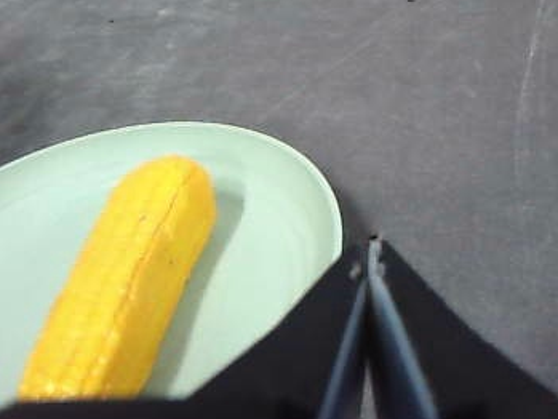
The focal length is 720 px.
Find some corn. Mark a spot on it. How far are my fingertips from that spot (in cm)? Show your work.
Where the fingertips would meet: at (368, 260), depth: about 13.4 cm
Corn: at (106, 327), depth: about 23.5 cm
Ahead = object depth - fingertip depth = 23.5 - 13.4 = 10.1 cm
Right of the fingertips: about -8.5 cm
Down from the fingertips: about 4.1 cm
Total distance = sqrt(ahead^2 + right^2 + down^2) = sqrt(10.1^2 + (-8.5)^2 + 4.1^2) = 13.8 cm
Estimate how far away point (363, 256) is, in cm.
12.3
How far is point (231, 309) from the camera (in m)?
0.281
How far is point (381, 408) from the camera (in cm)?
11.0
